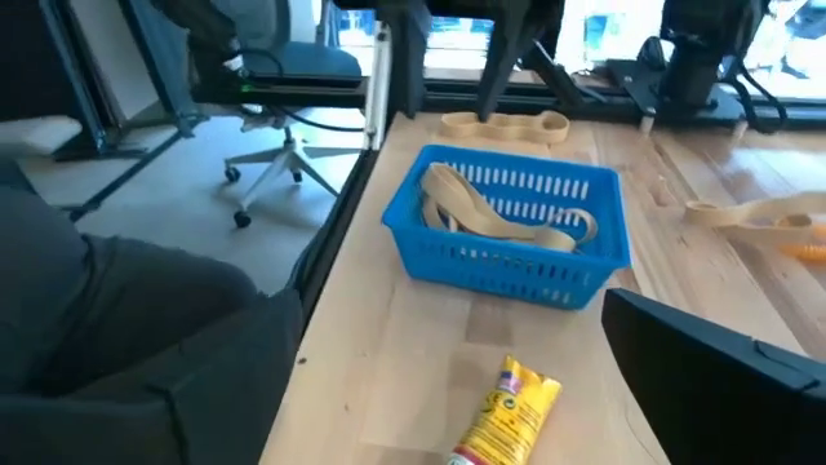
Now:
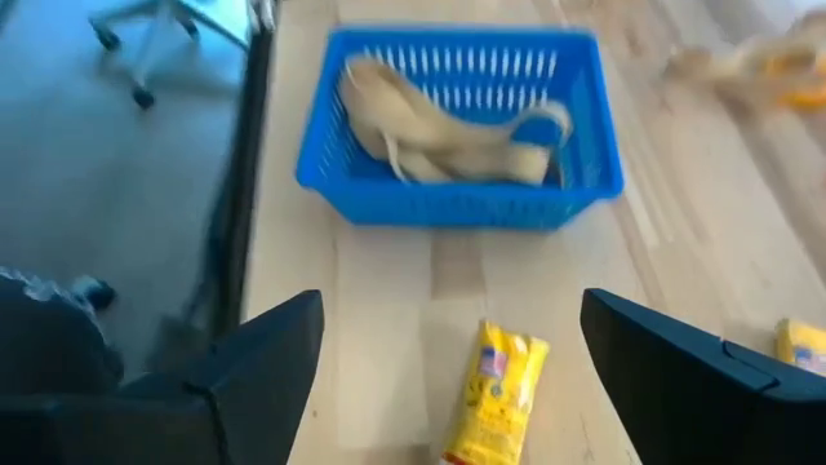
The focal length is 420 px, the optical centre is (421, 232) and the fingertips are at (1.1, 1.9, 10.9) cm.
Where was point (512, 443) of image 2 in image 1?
[518, 451]
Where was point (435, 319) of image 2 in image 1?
[465, 357]
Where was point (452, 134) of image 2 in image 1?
[500, 225]
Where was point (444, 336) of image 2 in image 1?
[470, 372]
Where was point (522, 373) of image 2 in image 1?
[534, 397]
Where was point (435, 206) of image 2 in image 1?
[481, 262]
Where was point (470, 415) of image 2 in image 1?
[483, 418]
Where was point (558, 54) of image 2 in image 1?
[589, 183]
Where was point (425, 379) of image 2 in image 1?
[447, 403]
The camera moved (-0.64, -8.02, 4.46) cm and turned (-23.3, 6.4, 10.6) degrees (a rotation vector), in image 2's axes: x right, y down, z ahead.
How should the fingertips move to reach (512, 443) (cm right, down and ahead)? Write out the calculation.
In image 1: (518, 451)
Lens distortion: small
Corrected for the turn = (518, 451) rotated by (23.3, -6.4, -10.6) degrees = (481, 247)
Parallax in y = 247 - 443 = -196 px
Pixels from centre = 247 - 232 = 15 px
Depth = (focal length · move down - pixels from centre · move ahead) / parallax = (420 · (-8.02) - 15 · 4.46) / (-196) = (-3368.4 - 66.9) / (-196) = -3435.3 / (-196) = 17.5 cm
Right of the camera = (x - centre x) · depth / focal length = (512 - 421) · 17.5 / 420 = 3.8 cm
Down from the camera = (y - centre y) · depth / focal length = (443 - 232) · 17.5 / 420 = 8.8 cm
Offset = (right, down, depth) - fingertips = (3.8, 8.8, 17.5) - (1.1, 1.9, 10.9) = (2.7, 6.9, 6.6) cm
Between the fingers? no
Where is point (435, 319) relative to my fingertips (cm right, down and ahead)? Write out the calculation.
In image 1: (465, 357)
Lens distortion: small
Corrected for the turn = (465, 357) rotated by (23.3, -6.4, -10.6) degrees = (423, 178)
Parallax in y = 178 - 319 = -141 px
Pixels from centre = 178 - 232 = -54 px
Depth = (focal length · move down - pixels from centre · move ahead) / parallax = (420 · (-8.02) - (-54) · 4.46) / (-141) = (-3368.4 - (-240.84)) / (-141) = -3127.56 / (-141) = 22.2 cm
Right of the camera = (x - centre x) · depth / focal length = (435 - 421) · 22.2 / 420 = 0.7 cm
Down from the camera = (y - centre y) · depth / focal length = (319 - 232) · 22.2 / 420 = 4.6 cm
Offset = (right, down, depth) - fingertips = (0.7, 4.6, 22.2) - (1.1, 1.9, 10.9) = (-0.4, 2.7, 11.3) cm
Between the fingers? no
